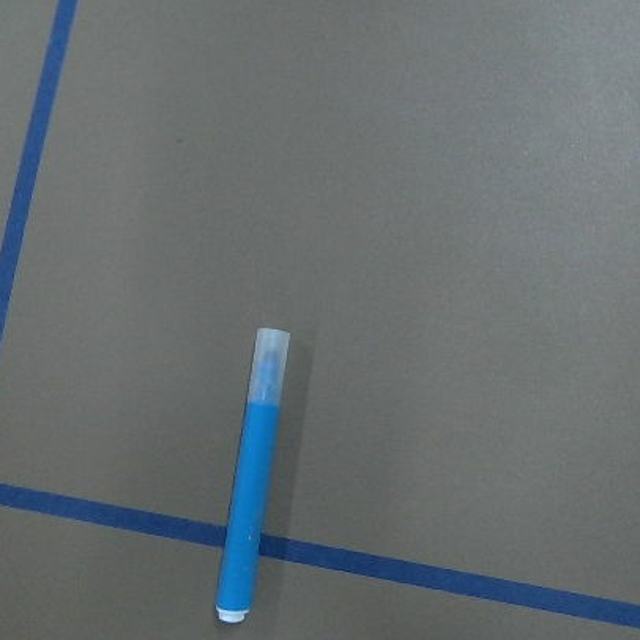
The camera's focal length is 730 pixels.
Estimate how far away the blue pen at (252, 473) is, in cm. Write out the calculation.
Actual size ≈ 13.3 cm
Opposite edges: (230, 621), (274, 329)
Size in the image = √((274 - 230)² + (621 - 329)²) = 295 px
Depth = focal length · actual size / size in the image = 730 · 13.3 / 295 = 32.9 cm
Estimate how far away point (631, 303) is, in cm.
34.2
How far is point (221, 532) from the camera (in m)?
0.34
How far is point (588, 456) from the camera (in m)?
0.34
